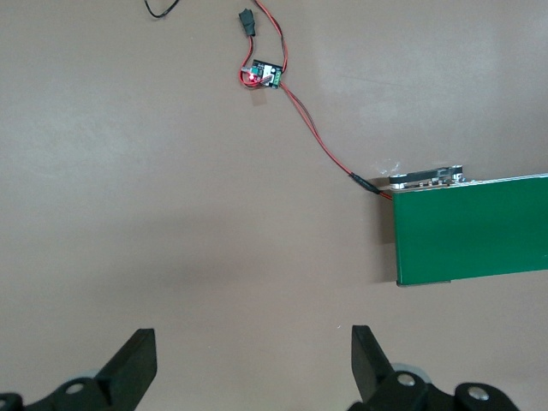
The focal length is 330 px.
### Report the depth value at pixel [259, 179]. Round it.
57 centimeters

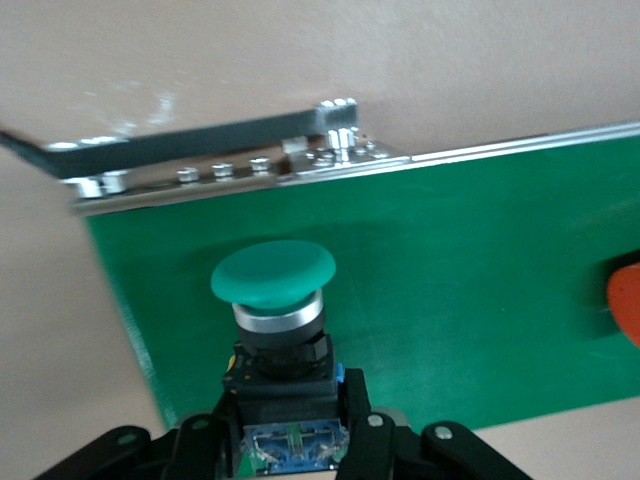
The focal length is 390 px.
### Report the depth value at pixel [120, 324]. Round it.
24 centimeters

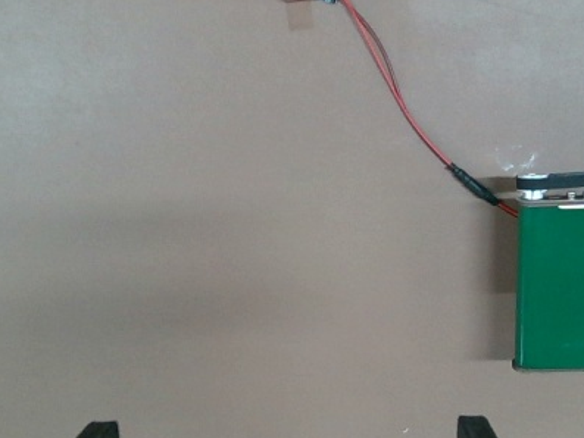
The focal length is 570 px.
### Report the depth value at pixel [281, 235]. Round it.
57 centimeters

